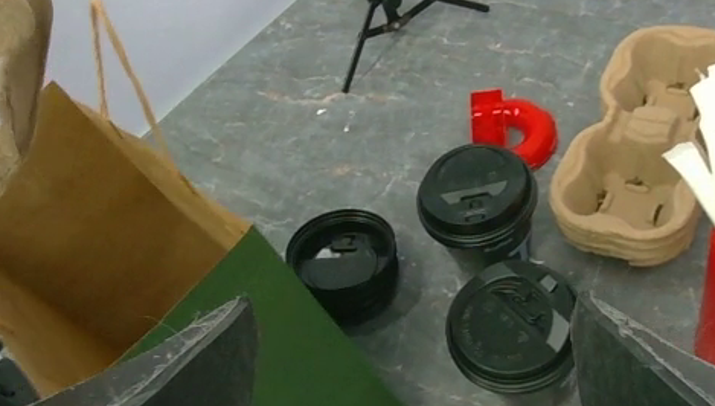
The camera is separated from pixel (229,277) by 29.3 centimetres.
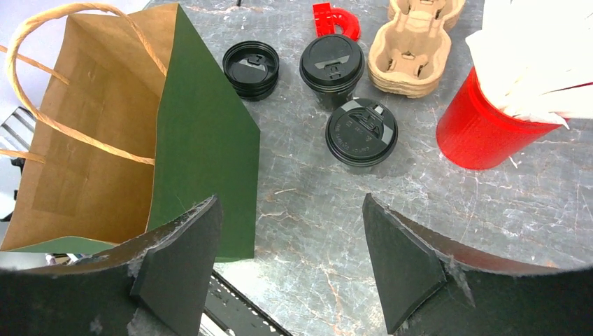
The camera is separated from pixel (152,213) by 21.1 centimetres.
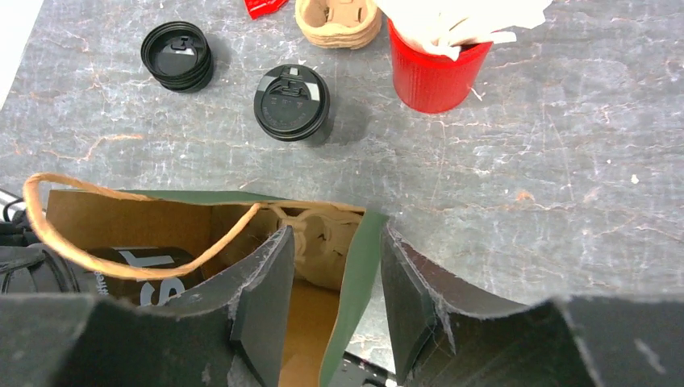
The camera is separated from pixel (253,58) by 52.2 centimetres.
